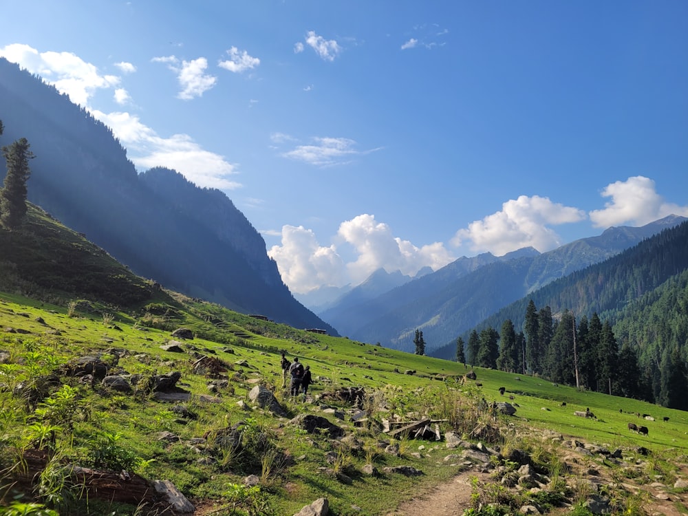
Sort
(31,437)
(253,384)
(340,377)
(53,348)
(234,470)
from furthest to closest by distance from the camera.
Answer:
(340,377), (253,384), (53,348), (234,470), (31,437)

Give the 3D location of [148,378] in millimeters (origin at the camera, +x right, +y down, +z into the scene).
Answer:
(-7480, 4630, 14492)

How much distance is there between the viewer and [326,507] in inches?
357

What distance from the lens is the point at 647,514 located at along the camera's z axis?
11.7 m

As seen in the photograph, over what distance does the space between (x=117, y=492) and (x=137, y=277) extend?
62258 mm

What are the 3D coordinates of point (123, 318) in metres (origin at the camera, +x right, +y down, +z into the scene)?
(-25.58, 6.98, 43.84)

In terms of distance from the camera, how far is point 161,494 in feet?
25.4

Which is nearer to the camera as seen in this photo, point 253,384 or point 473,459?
point 473,459

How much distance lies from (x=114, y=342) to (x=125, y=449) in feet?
62.4

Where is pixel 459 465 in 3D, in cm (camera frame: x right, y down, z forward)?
(440, 792, 1442)

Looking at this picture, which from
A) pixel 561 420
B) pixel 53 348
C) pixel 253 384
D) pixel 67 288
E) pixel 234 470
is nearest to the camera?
pixel 234 470

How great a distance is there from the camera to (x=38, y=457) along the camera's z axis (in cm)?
650

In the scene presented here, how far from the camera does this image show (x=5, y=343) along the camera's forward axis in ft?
54.2

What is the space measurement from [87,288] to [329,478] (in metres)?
50.6

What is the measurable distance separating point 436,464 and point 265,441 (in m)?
7.21

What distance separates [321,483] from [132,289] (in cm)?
5324

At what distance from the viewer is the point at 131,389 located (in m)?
13.9

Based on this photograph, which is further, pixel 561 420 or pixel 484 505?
pixel 561 420

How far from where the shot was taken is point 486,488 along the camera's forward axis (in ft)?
39.2

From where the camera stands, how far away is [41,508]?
497 cm

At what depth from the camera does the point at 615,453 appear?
19812mm

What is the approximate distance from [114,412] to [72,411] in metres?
2.49

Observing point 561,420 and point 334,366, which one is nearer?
point 561,420
